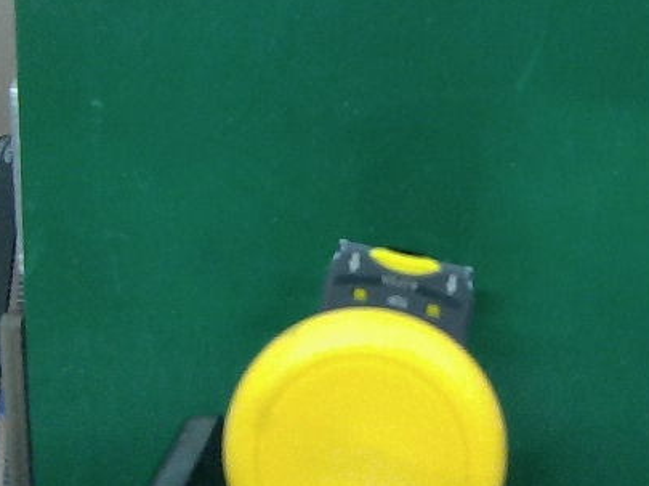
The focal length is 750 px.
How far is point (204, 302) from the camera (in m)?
0.175
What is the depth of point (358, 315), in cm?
13.9
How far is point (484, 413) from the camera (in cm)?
13.2
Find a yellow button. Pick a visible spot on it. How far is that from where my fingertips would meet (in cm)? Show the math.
Where the fingertips would meet: at (447, 427), depth ≈ 16.0 cm
Yellow button: at (366, 438), depth ≈ 13.0 cm
Ahead = object depth − fingertip depth = 13.0 − 16.0 = -3.0 cm
Right of the fingertips ≈ -1.6 cm
Down from the fingertips ≈ -0.9 cm
Total distance = √(ahead² + right² + down²) = √((-3.0)² + (-1.6)² + (-0.9)²) = 3.5 cm
